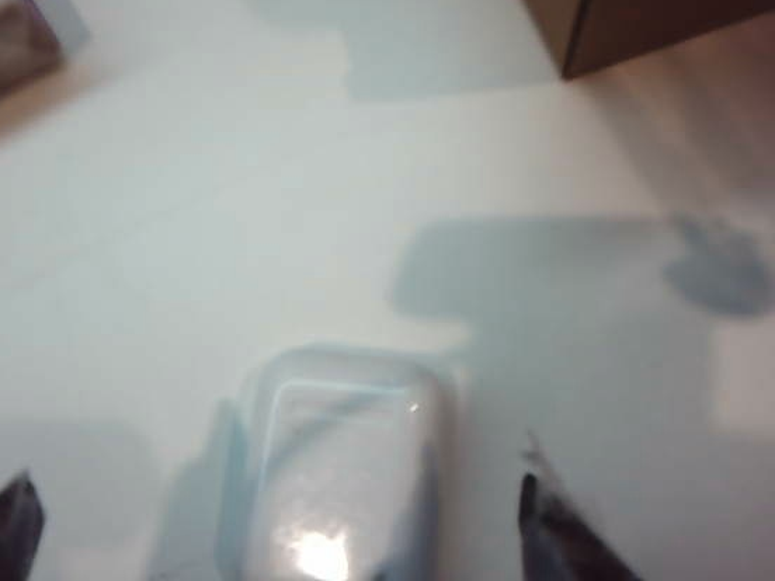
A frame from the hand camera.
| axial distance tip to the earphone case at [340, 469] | 0.030 meters |
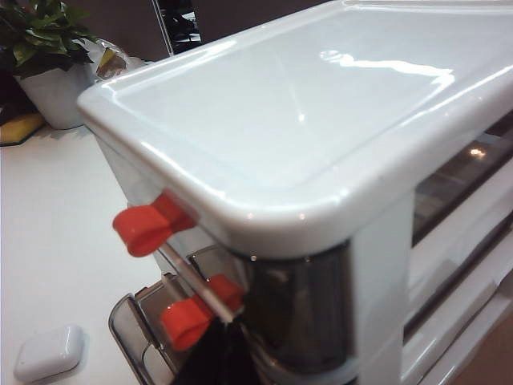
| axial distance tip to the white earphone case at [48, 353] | 0.135 meters |
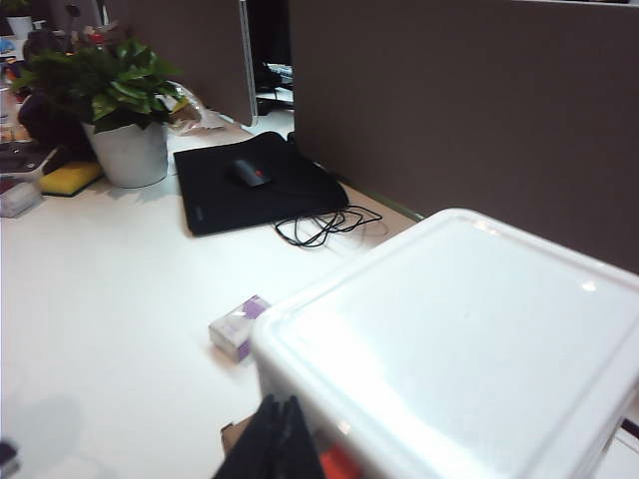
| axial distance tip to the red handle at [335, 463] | 0.043 meters |
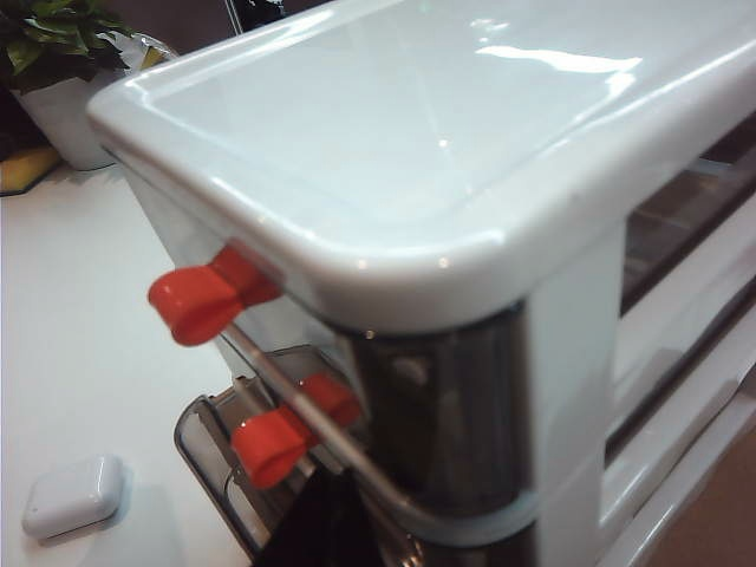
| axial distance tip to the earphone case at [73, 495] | 0.144 meters |
